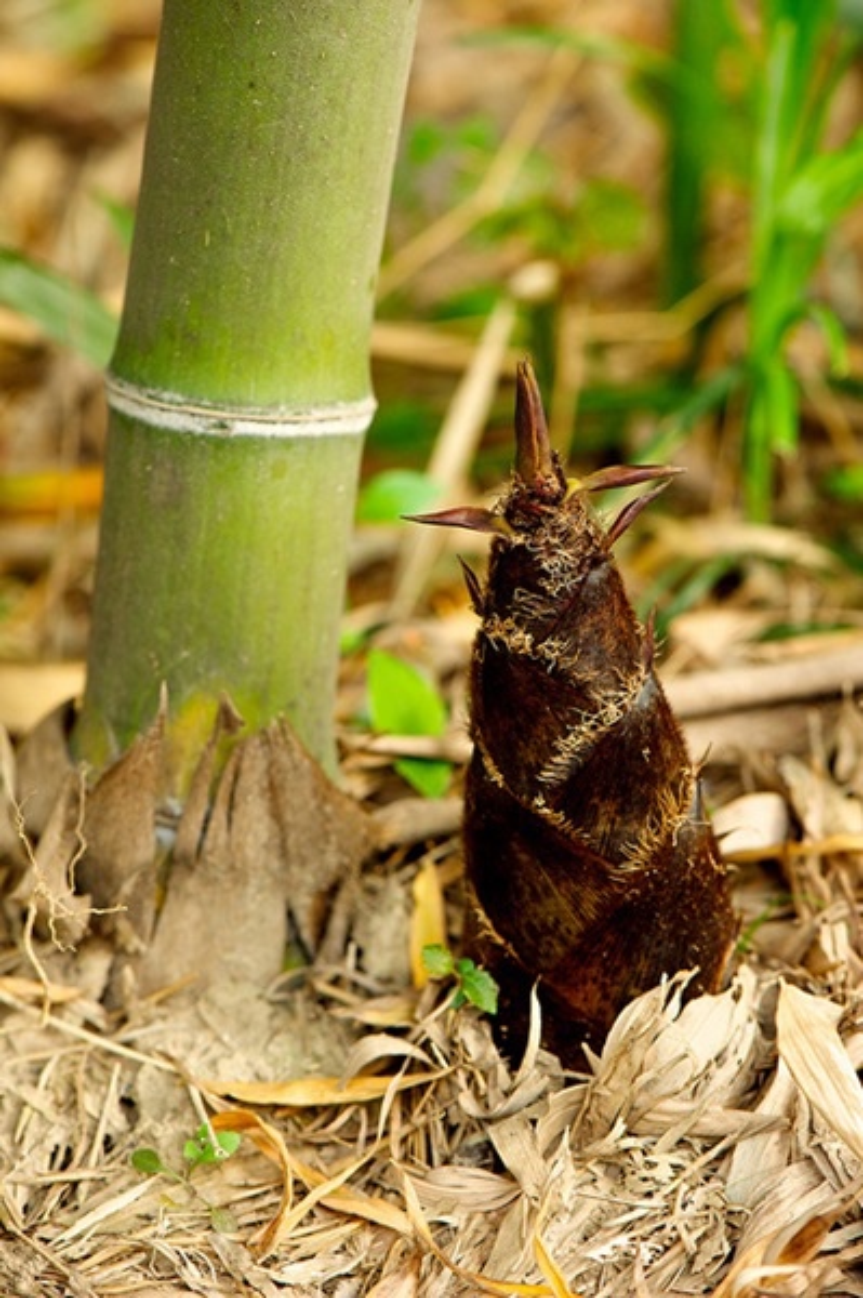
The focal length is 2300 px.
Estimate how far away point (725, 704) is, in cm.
95.7
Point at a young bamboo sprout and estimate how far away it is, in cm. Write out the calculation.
Position in the image: (576, 764)
Edges: (530, 368), (602, 1037)
Size in pixels = √((602 − 530)² + (1037 − 368)²) = 673 px
Real size ≈ 22.0 cm
Distance from the camera = focal length × real size ÷ size in pixels = 2300 × 22.0 ÷ 673 = 75.2 cm
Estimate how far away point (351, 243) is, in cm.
77.5
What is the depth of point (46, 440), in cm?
133.3
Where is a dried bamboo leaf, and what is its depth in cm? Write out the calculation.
Position in the image: (319, 1089)
Edges: (202, 1089), (444, 1074)
Size in pixels = √((444 − 202)² + (1089 − 1074)²) = 242 px
Real size ≈ 8.6 cm
Distance from the camera = focal length × real size ÷ size in pixels = 2300 × 8.6 ÷ 242 = 81.7 cm
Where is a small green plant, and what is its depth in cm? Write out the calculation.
Position in the image: (407, 717)
Edges: (381, 650), (440, 797)
Size in pixels = √((440 − 381)² + (797 − 650)²) = 158 px
Real size ≈ 6.5 cm
Distance from the camera = focal length × real size ÷ size in pixels = 2300 × 6.5 ÷ 158 = 94.6 cm
